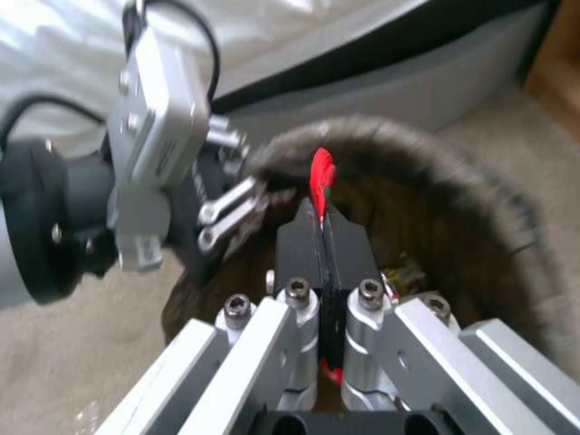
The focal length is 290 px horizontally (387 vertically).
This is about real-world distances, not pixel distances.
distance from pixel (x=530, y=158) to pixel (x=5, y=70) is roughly 112 cm
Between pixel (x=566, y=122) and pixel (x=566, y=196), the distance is 20 cm.
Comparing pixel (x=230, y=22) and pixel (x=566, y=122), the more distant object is pixel (x=566, y=122).
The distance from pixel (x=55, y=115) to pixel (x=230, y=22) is 30 cm.
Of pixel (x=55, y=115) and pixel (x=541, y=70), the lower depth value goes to pixel (x=55, y=115).
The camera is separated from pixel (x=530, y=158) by 79 cm.
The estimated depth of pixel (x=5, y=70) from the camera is 42 cm.
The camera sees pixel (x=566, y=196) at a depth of 72 cm.
